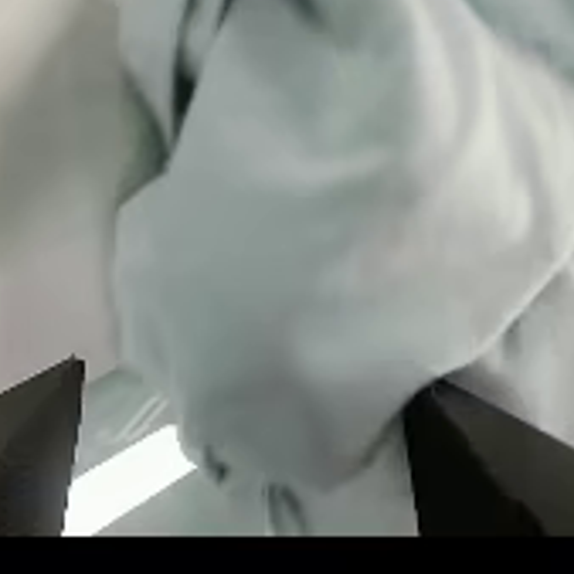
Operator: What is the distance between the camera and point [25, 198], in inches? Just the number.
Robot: 7.8
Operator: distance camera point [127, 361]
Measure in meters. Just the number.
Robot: 0.230
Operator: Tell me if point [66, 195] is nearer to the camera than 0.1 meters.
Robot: No.
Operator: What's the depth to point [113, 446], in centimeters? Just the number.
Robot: 23.0
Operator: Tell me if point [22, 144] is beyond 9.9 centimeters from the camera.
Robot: Yes.
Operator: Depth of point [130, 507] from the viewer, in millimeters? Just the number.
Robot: 238
